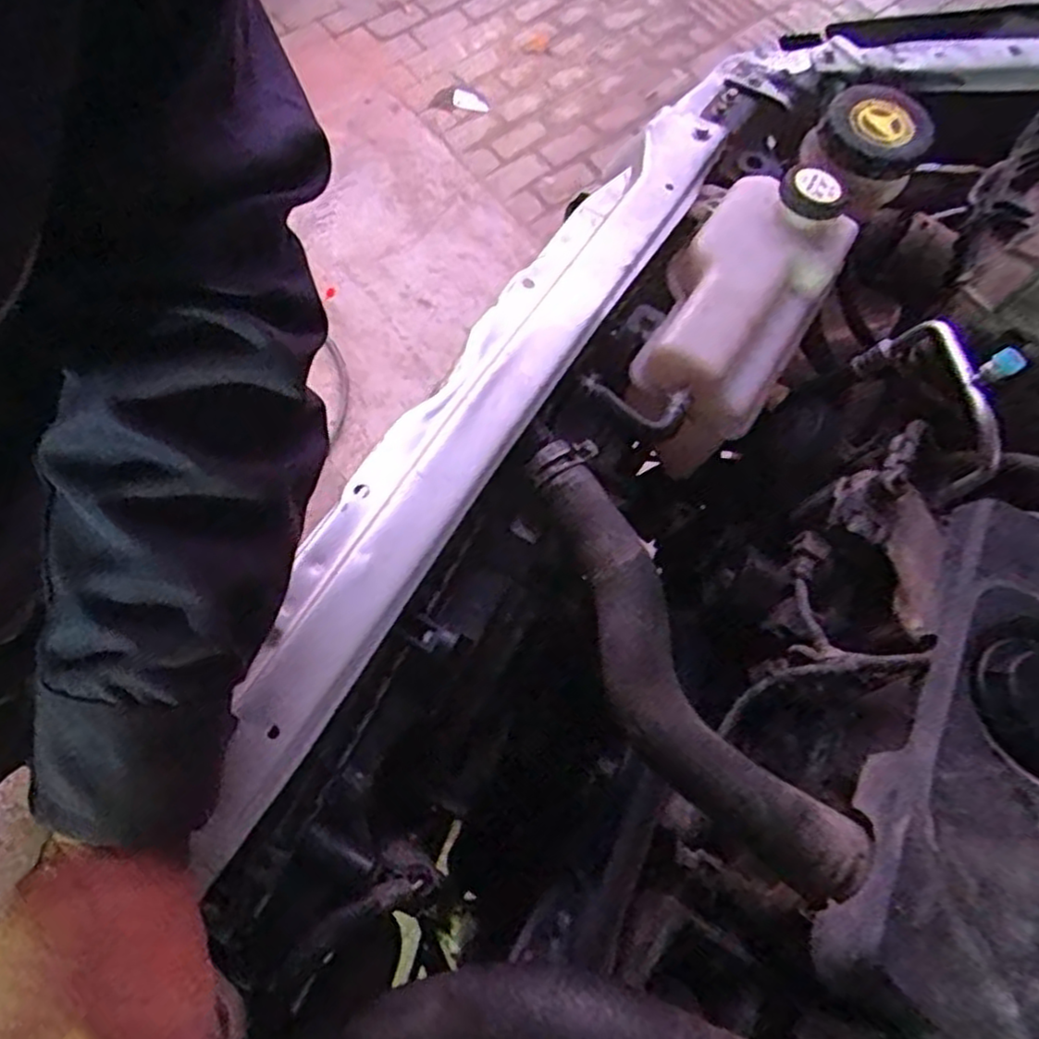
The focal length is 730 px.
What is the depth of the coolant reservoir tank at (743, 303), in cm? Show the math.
Endpoints: (829, 172), (666, 472)
True size ≈ 26.9 cm
Size in the image = √((829 − 666)² + (472 − 172)²) = 341 px
Depth = focal length × true size ÷ size in the image = 730 × 26.9 ÷ 341 = 57.6 cm
